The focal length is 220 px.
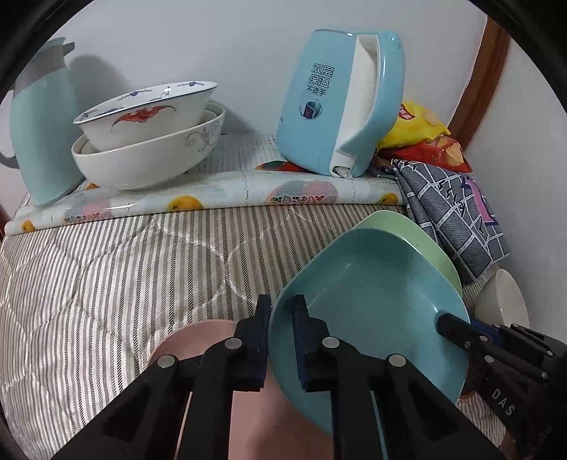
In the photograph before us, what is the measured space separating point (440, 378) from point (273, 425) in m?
0.122

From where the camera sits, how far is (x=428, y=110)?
11.12 inches

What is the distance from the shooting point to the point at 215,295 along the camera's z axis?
164 millimetres

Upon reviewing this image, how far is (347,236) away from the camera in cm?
14.9

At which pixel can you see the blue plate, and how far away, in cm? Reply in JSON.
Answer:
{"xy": [372, 311], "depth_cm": 14.5}

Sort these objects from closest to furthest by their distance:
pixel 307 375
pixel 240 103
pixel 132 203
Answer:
pixel 307 375 < pixel 132 203 < pixel 240 103

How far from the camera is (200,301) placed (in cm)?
15.8

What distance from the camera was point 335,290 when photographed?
0.148m

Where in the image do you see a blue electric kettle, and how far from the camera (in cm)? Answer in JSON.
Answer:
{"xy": [337, 103], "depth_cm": 19.6}

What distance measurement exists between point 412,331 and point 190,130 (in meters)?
0.246

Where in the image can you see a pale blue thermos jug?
(39, 131)

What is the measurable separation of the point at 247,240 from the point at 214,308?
7.2cm

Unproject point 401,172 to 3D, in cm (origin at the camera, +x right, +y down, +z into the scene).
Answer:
(15.6, -9.5, 23.8)

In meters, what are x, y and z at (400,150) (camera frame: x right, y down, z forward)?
(0.213, -0.168, 0.314)

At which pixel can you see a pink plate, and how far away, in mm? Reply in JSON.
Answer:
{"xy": [198, 340], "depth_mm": 121}

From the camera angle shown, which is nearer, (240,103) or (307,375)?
(307,375)

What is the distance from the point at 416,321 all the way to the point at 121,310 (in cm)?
23.7

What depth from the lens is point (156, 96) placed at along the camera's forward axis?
22.5cm

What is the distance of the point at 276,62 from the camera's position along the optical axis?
0.821 feet

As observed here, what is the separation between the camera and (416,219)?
0.238 meters

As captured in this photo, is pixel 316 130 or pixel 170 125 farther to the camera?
pixel 316 130
